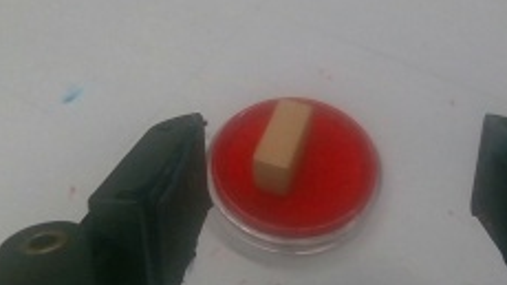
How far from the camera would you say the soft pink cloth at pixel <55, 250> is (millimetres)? I don't see the soft pink cloth anywhere in the frame.
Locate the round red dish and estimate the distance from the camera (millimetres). <294, 171>, 197 mm
